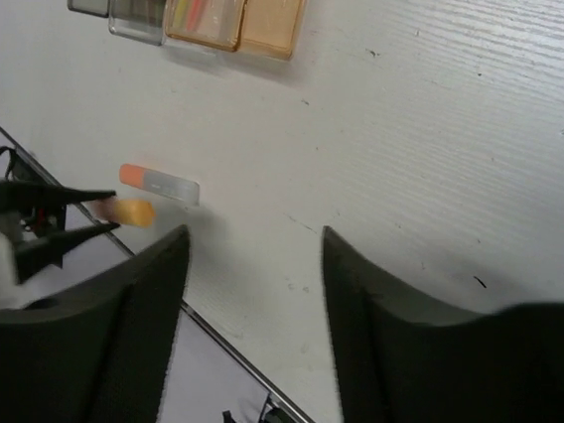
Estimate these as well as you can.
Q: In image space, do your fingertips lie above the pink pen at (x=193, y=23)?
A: no
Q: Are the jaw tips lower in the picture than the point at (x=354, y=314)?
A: no
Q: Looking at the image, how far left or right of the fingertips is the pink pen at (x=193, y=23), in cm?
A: 7.0 centimetres to the left
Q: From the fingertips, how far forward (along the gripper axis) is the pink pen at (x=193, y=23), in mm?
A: 272 millimetres
